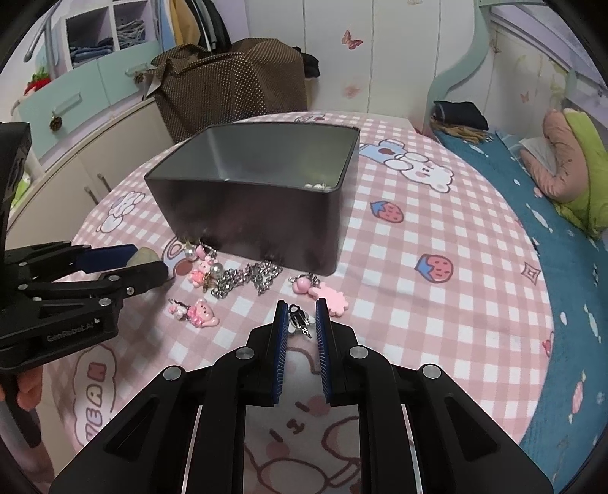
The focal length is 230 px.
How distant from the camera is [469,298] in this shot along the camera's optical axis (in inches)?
5.25

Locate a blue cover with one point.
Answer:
[550, 213]

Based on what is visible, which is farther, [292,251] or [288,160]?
[288,160]

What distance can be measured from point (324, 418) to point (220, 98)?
935 millimetres

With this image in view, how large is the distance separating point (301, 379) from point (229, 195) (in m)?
0.111

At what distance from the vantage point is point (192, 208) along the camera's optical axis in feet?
0.485

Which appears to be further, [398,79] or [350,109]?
[350,109]

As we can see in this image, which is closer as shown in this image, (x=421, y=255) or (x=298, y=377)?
(x=298, y=377)

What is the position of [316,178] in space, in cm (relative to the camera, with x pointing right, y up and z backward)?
(1.6, 6.8, -21.0)

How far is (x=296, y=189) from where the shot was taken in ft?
0.363

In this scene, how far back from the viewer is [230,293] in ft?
0.506

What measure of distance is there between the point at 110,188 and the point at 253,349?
34.78 inches

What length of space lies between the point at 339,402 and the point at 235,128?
0.218 meters

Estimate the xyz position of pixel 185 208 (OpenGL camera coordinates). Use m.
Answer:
(-0.081, 0.031, -0.151)

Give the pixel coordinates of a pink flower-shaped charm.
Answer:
(326, 292)

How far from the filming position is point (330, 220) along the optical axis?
0.396ft

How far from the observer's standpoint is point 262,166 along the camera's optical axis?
218mm

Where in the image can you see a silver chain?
(247, 277)

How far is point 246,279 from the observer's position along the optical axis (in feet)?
0.522

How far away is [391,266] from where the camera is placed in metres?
0.158
